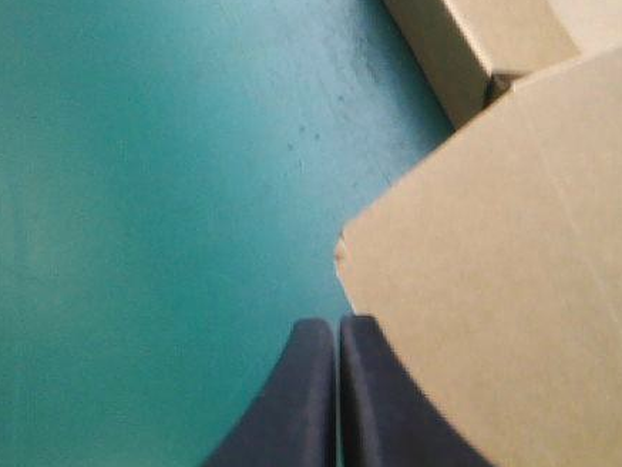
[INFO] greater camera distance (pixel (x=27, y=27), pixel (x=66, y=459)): pixel (x=27, y=27)
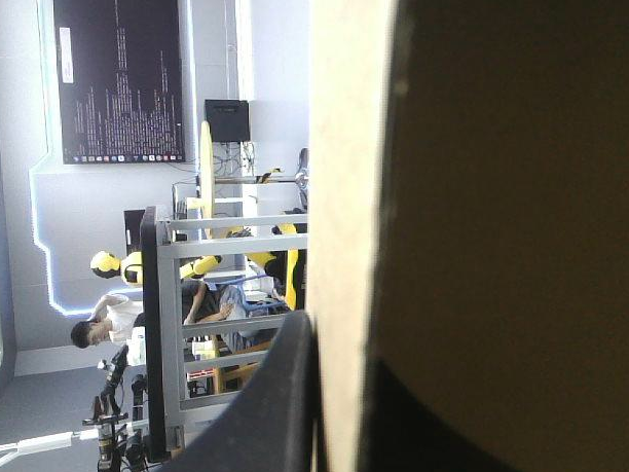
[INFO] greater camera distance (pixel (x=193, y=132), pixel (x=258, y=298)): pixel (x=193, y=132)
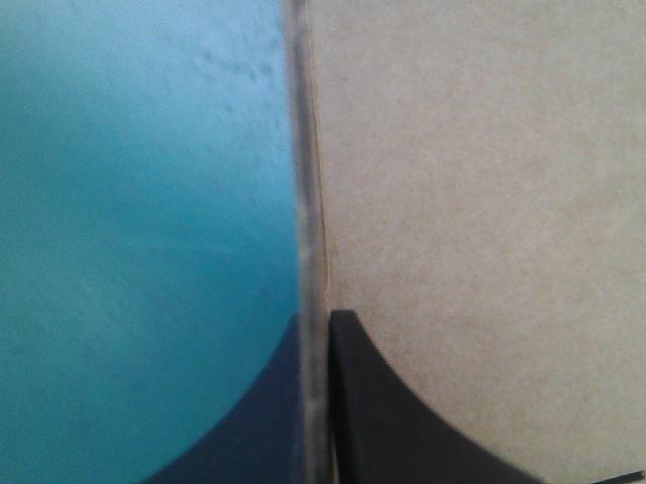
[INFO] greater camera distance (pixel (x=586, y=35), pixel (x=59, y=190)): pixel (x=59, y=190)
